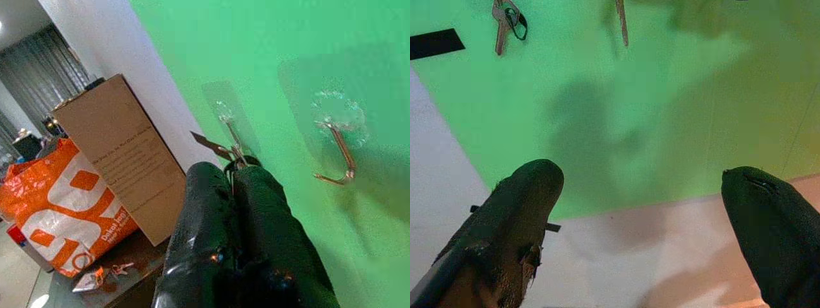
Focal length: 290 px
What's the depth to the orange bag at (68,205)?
About 75 centimeters.

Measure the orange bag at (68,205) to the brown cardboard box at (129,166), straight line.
I'd say 23 centimeters.

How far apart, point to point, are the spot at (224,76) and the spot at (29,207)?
76 centimeters or so.

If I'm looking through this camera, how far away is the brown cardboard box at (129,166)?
66 centimeters or so.

